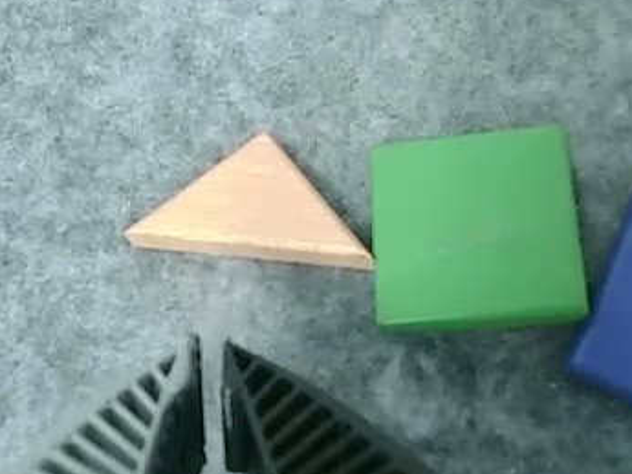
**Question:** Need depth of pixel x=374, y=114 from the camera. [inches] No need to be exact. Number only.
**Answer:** 7

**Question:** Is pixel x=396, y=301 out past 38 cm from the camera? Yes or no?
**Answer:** No.

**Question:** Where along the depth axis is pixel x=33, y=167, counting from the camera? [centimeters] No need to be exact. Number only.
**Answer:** 19

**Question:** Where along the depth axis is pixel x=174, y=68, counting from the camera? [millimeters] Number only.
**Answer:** 188

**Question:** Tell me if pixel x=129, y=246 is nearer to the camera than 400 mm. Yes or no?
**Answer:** Yes.

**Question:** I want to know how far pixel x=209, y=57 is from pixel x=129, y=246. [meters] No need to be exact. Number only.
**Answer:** 0.05

